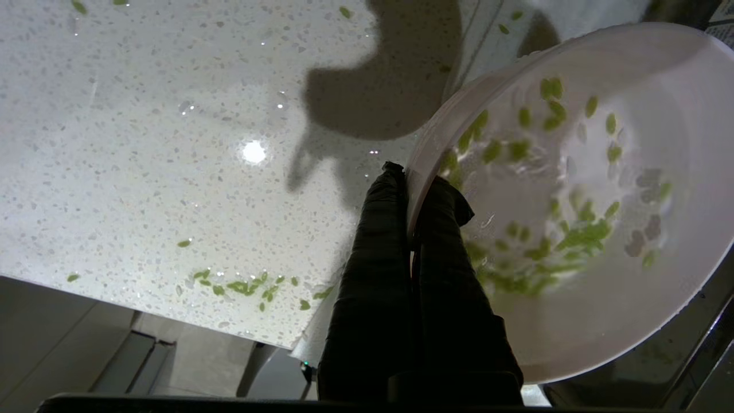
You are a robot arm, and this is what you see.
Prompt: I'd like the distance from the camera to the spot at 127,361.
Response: 39.4 inches or so.

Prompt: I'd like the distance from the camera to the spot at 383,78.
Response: 10.4 inches or so.

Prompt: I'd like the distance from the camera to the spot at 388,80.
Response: 10.5 inches or so.

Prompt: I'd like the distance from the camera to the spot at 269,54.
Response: 9.6 inches or so.

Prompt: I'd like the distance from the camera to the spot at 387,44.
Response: 10.1 inches or so.

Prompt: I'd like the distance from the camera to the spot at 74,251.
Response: 10.2 inches or so.

